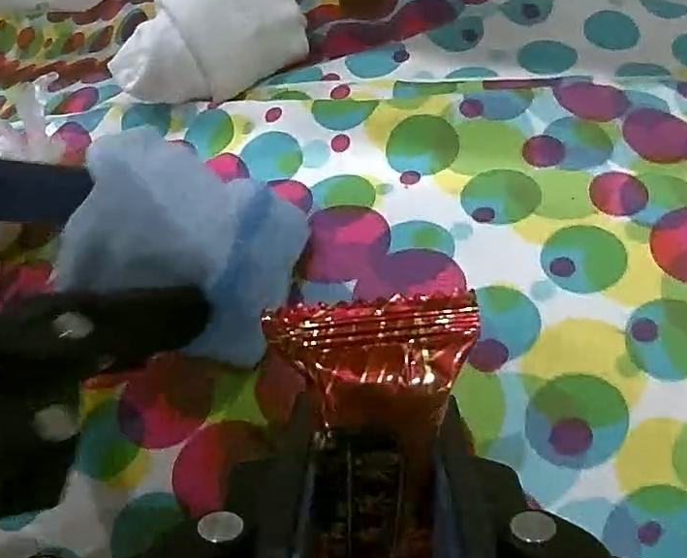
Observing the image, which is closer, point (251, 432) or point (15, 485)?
point (15, 485)

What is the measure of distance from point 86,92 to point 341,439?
25.8 centimetres

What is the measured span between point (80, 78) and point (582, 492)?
0.310 m

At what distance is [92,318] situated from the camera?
0.116m

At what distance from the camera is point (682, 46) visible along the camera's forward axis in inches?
8.01

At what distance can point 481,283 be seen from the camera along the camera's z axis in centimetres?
15.7

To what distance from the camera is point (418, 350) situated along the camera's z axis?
0.098m

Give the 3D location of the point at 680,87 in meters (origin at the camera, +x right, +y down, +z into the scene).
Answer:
(0.126, -0.071, 0.190)

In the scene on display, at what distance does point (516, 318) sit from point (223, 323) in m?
0.075

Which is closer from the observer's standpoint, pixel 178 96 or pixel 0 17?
pixel 178 96

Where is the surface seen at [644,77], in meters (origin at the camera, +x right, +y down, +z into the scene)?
(0.114, -0.076, 0.197)

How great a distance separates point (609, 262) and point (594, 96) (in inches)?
2.96

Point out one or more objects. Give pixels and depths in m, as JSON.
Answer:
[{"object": "shiny red snack packet", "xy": [377, 350], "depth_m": 0.099}]

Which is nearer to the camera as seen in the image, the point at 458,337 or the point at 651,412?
the point at 458,337

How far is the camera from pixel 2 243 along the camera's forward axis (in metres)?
0.199

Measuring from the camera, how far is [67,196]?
15.8 cm

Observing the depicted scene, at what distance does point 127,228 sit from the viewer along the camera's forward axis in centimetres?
14.5

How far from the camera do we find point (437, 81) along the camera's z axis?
0.214 metres
